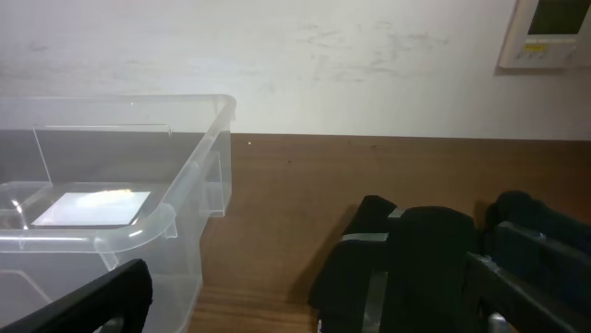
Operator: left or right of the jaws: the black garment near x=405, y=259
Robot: My answer: right.
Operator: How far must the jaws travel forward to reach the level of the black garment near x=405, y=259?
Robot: 0.131 m in the pointing direction.
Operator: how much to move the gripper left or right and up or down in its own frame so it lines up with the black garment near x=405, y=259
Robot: Shift 0.097 m to the right and 0.111 m down.
